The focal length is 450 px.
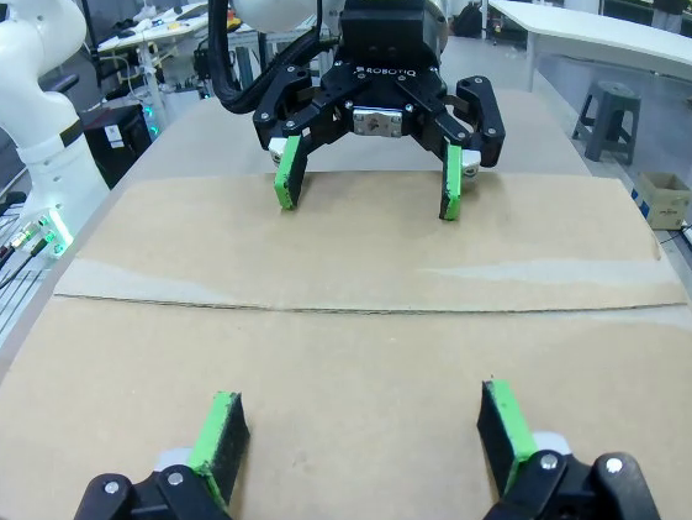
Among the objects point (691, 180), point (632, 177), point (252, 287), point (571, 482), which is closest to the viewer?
point (571, 482)

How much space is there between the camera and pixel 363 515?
0.121 metres

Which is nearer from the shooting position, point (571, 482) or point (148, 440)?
point (571, 482)

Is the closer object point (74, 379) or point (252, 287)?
point (74, 379)

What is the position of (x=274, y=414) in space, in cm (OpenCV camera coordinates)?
(-2.6, 5.5, 15.2)

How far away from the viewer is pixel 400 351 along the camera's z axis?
0.563ft

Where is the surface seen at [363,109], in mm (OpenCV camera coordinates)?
(11, -94, 267)

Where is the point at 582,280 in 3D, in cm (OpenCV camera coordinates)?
(12.2, 1.0, 20.7)

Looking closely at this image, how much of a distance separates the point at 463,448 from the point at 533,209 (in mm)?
168

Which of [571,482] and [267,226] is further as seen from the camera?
[267,226]

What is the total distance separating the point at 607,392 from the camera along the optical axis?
0.147m

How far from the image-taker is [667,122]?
8.723ft

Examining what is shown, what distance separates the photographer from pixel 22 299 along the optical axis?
0.577 m

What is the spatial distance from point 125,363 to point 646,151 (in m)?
3.000

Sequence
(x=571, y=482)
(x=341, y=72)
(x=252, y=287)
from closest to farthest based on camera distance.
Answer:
1. (x=571, y=482)
2. (x=252, y=287)
3. (x=341, y=72)

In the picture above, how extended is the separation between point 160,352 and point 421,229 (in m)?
0.151

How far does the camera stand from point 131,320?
20.6 cm

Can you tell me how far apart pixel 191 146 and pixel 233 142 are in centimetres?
6.4

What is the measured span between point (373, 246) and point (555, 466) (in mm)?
162

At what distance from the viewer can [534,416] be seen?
0.469ft

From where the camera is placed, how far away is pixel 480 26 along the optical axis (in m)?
4.334

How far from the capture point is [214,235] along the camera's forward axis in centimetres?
25.2
